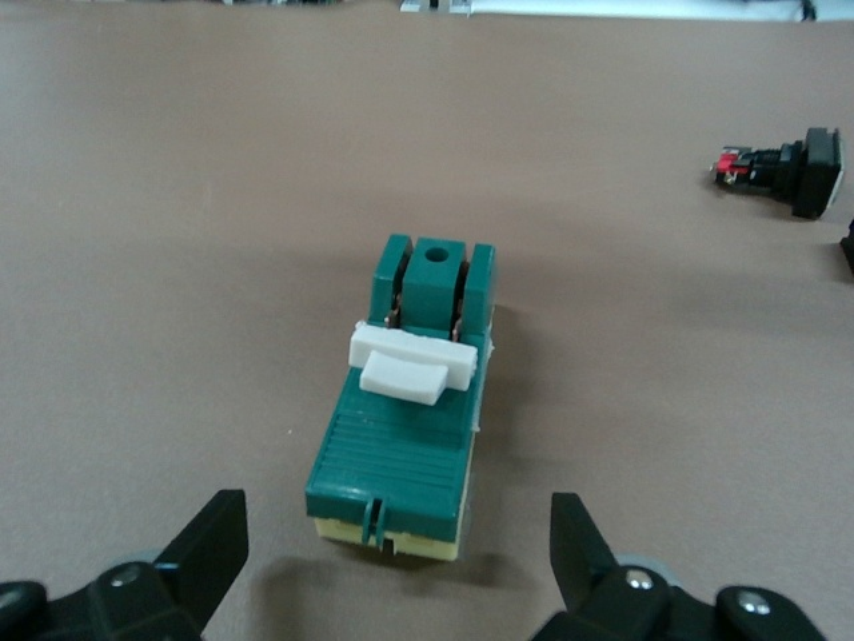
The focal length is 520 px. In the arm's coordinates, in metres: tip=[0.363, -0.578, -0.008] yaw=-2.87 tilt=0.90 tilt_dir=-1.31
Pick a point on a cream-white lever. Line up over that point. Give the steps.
Cream-white lever: at (410, 365)
Going straight down, the gripper lands at: (398, 521)
Offset right in the image ≈ 0.005 m
Offset up in the image ≈ 0.026 m
Image right, in the arm's axes = (cos(yaw), sin(yaw)) = (cos(-2.87), sin(-2.87)) = (-0.963, -0.268)
Image up, in the arm's axes = (-sin(yaw), cos(yaw)) = (0.268, -0.963)
Move = offset right * image right + offset up * image up = 0.005 * (-0.963, -0.268) + 0.026 * (0.268, -0.963) = (0.002, -0.026) m
New position = tip + move = (0.363, -0.578) + (0.002, -0.026) = (0.365, -0.604) m
Distance to move = sqrt(0.002^2 + (-0.026)^2) = 0.026 m
Lined up already (within 0.02 m)? 0.026 >= 0.02, so no
